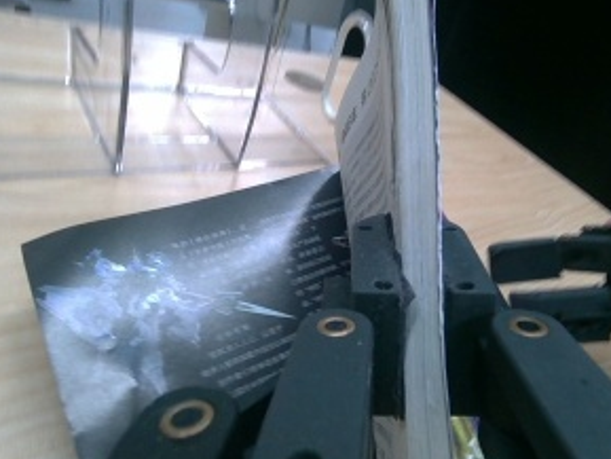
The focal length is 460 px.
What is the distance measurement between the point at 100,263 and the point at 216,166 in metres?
0.151

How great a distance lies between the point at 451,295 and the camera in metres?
0.075

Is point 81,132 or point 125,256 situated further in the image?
point 81,132

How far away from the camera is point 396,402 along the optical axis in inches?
3.07

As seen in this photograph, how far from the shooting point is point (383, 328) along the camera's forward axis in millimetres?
76

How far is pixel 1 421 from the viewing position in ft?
0.554

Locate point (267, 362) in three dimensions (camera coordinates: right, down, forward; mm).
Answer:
(-14, 50, 174)

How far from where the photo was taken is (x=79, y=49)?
1.063 feet

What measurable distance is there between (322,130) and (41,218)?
0.245 m

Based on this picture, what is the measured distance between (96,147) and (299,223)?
0.518 ft

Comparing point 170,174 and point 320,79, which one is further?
point 320,79

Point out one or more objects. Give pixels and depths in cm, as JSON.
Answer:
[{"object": "dark loose page", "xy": [193, 292], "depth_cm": 18.8}, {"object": "magazine", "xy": [409, 134], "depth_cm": 8.3}]

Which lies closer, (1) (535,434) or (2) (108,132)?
(1) (535,434)

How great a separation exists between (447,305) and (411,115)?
35 millimetres

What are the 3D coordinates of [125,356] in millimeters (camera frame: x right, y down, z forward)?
(-62, 44, 167)

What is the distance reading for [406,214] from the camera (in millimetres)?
82

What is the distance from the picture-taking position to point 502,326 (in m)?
0.067

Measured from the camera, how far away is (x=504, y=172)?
0.486 meters
